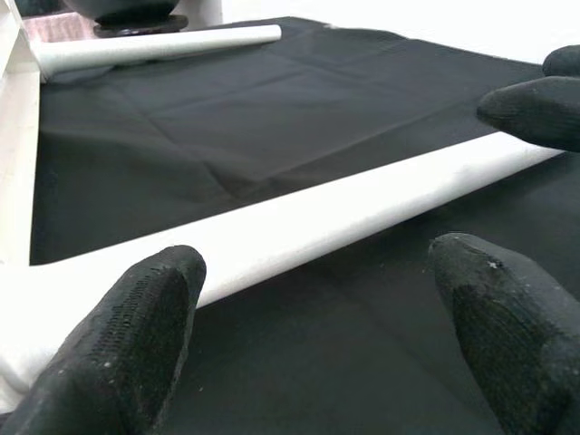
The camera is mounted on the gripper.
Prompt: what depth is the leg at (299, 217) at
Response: Around 181 mm.

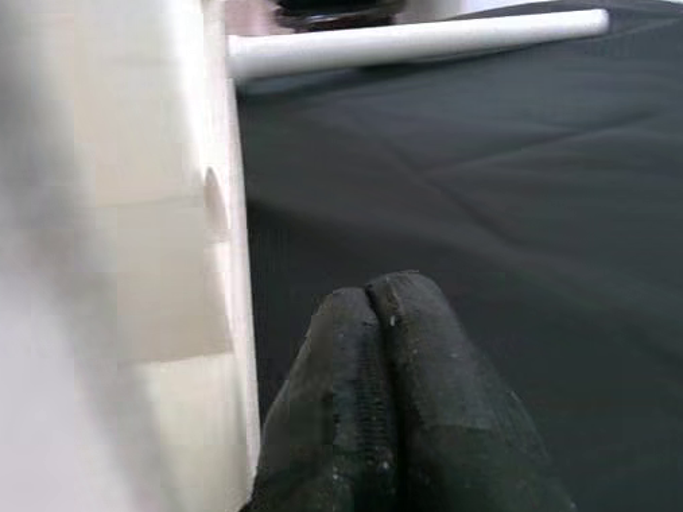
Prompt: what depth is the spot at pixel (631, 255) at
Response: Around 257 mm.

